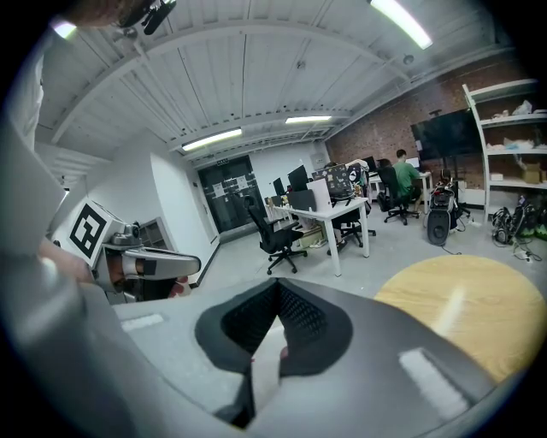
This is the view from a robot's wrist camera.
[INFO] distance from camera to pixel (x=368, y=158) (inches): 110.8
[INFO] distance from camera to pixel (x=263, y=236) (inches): 67.0
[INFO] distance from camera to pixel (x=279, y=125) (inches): 124.6
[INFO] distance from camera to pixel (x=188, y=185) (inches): 113.5
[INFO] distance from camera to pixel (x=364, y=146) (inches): 121.2
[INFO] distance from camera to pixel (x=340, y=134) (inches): 147.8
